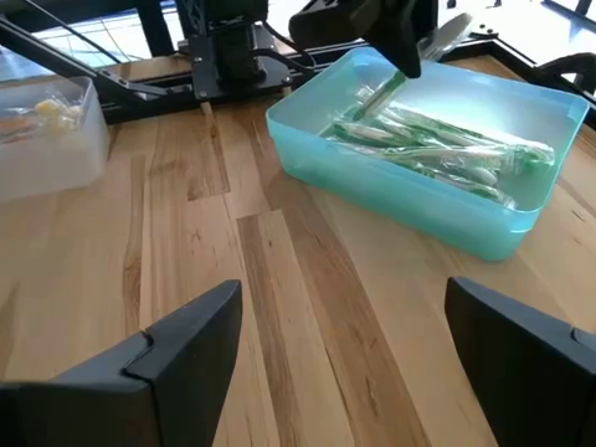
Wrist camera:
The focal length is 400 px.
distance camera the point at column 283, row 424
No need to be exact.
Close to 25cm.
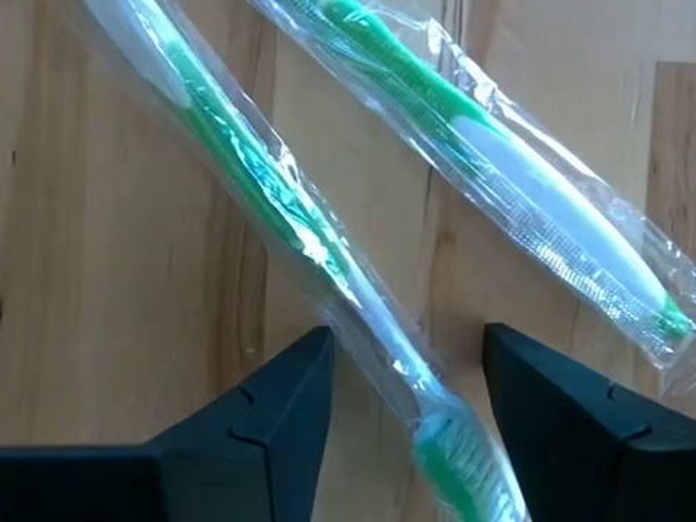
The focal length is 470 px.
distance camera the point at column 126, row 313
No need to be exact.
Close to 11cm.
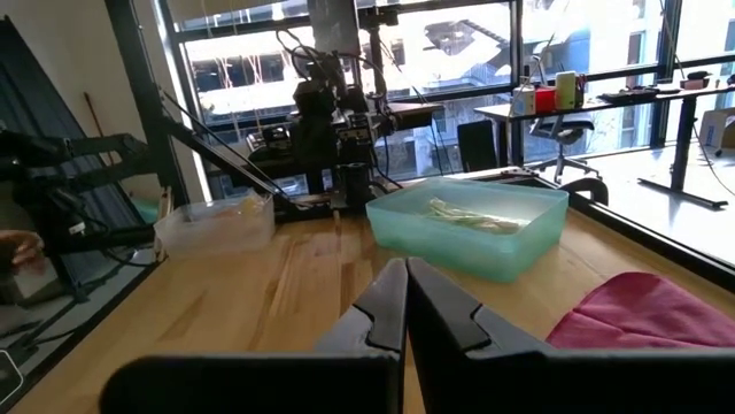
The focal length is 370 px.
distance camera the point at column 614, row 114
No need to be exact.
Close to 374cm.
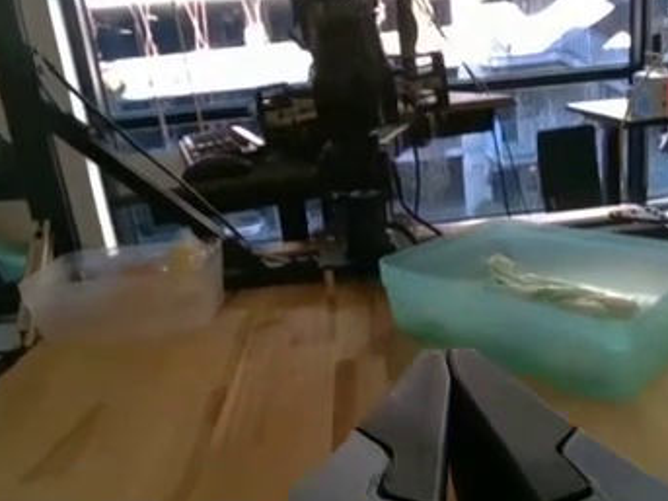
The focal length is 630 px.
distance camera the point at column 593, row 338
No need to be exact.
Close to 42cm.
